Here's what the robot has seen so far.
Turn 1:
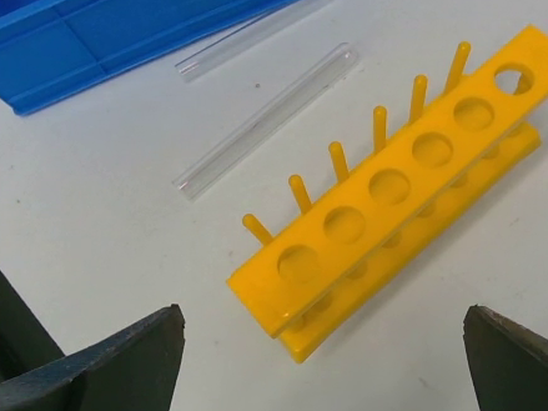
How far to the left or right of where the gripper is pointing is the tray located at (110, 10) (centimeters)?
Left by 16.2 cm
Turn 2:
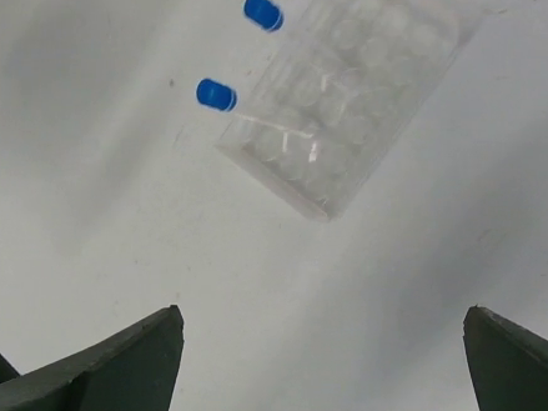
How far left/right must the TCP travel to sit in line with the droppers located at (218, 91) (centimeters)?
Left by 5.1 cm
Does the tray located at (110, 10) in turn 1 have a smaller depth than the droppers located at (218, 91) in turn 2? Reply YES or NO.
NO
